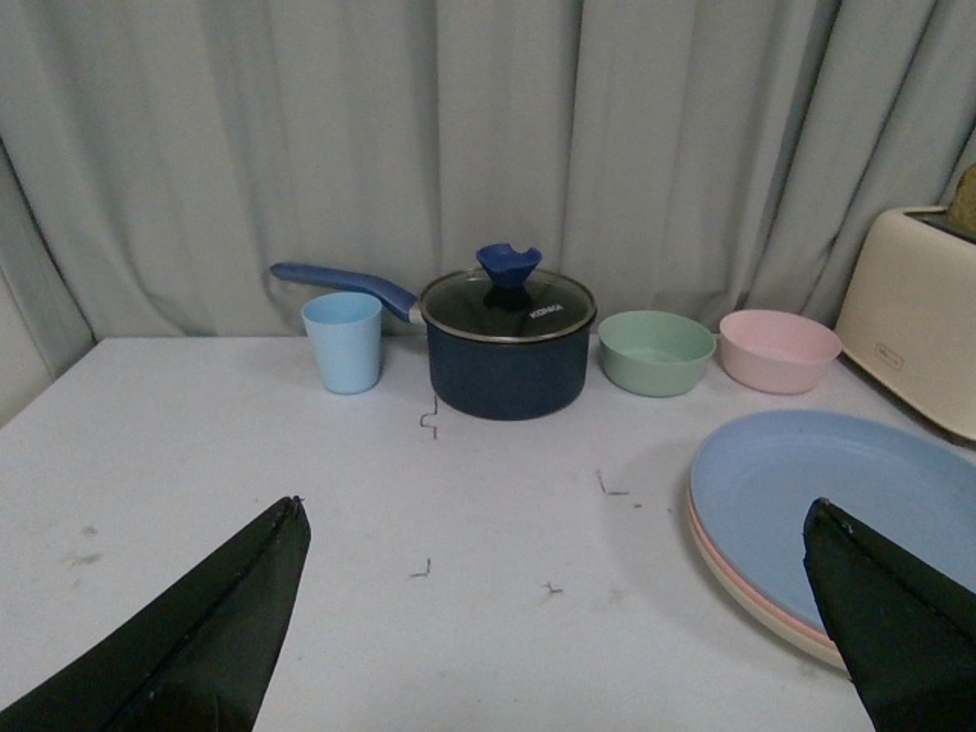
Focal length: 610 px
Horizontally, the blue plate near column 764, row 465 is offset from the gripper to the right.
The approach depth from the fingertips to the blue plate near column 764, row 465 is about 312mm.
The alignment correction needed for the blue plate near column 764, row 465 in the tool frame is 216mm right and 241mm down.
